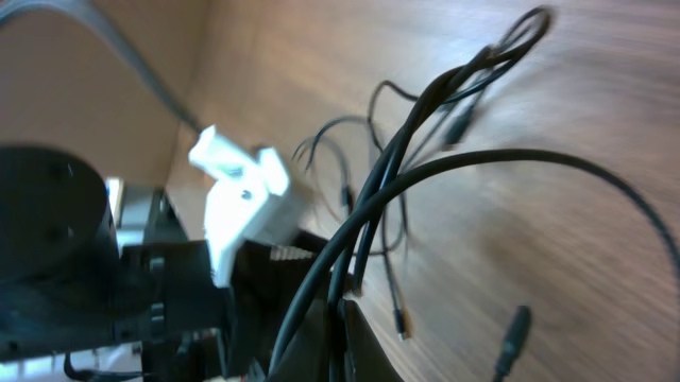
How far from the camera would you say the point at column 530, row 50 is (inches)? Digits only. 10.1
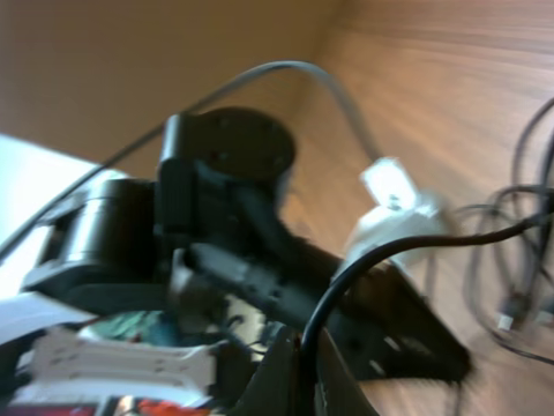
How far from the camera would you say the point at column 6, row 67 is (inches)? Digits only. 30.3
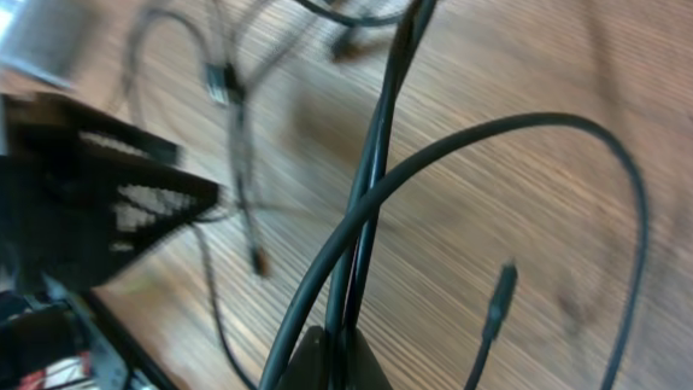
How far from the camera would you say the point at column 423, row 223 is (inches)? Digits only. 9.6
